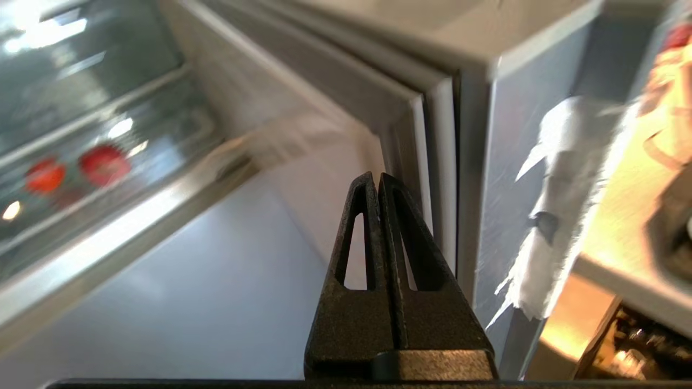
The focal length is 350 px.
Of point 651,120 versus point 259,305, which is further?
point 259,305

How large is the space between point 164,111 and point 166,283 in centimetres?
32.7

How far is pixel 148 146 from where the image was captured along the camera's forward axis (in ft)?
2.219

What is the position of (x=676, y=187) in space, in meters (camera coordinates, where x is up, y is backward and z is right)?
(0.007, -0.388, 0.367)

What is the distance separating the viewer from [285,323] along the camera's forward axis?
97.4 cm

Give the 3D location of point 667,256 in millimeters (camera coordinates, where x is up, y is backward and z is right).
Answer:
(-66, -363, 335)

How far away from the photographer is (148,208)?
2.185 ft

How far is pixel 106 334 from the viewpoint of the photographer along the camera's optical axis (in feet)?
2.082

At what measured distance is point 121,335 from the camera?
0.657 m

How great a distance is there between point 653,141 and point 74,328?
94.4cm

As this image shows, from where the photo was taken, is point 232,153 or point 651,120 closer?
point 651,120

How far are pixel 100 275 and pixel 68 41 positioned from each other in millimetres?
378

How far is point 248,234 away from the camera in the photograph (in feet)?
2.504

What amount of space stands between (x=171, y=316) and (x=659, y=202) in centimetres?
82.1

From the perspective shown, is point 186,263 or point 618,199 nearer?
point 618,199

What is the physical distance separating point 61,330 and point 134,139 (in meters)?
0.346

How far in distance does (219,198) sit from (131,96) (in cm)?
23.0

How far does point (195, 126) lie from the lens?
691 millimetres

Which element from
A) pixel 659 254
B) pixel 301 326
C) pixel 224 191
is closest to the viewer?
pixel 659 254

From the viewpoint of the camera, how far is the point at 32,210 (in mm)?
601

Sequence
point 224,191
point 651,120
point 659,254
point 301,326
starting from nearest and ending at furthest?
point 659,254 < point 651,120 < point 224,191 < point 301,326

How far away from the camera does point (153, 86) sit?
59.0cm

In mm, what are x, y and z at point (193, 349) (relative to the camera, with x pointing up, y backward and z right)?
(-349, -786, -343)
